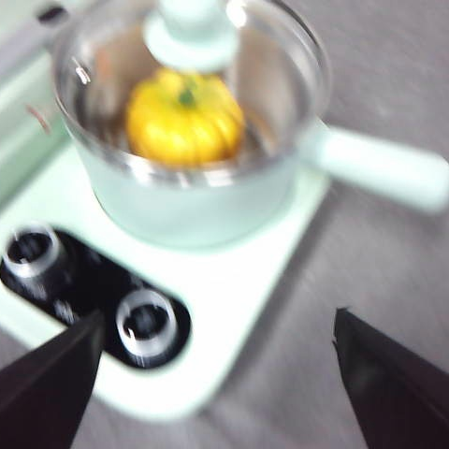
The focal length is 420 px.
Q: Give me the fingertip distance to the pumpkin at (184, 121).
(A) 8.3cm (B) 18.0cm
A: B
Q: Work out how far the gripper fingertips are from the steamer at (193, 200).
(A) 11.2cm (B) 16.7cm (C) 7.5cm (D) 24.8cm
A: A
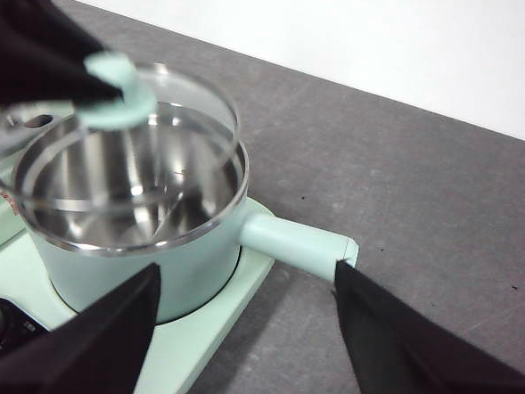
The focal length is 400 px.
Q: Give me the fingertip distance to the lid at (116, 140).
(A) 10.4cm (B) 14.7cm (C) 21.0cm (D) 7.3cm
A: C
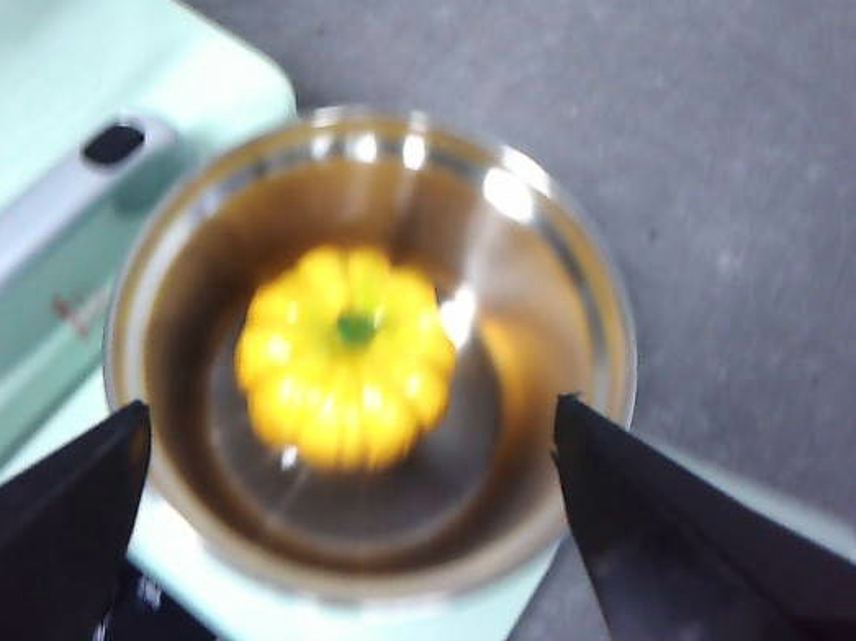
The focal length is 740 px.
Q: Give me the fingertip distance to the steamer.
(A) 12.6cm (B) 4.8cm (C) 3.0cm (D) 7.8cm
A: A
